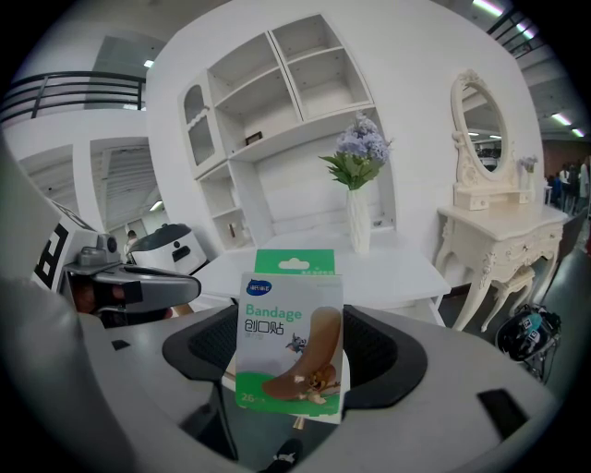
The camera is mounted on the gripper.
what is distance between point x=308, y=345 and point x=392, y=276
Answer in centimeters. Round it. 32
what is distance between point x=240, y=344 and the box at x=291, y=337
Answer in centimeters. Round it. 4
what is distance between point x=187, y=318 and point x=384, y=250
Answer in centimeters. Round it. 50
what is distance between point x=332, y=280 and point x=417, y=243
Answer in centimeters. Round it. 96
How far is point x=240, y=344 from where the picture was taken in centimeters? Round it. 9
